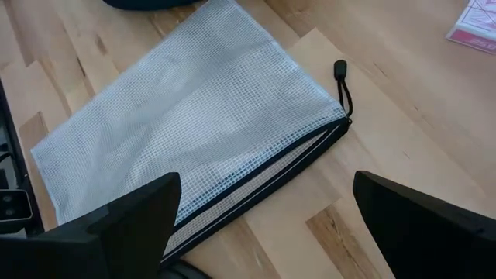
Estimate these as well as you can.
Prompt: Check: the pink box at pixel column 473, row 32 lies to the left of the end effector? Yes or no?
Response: No.

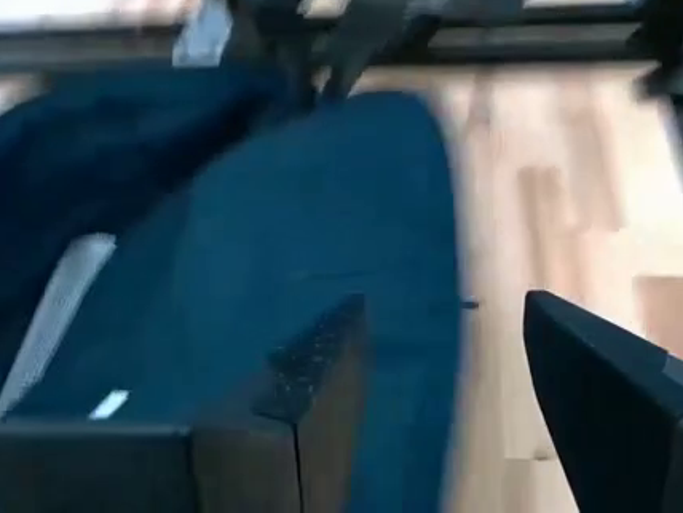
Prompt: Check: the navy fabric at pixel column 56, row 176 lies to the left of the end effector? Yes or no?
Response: Yes.

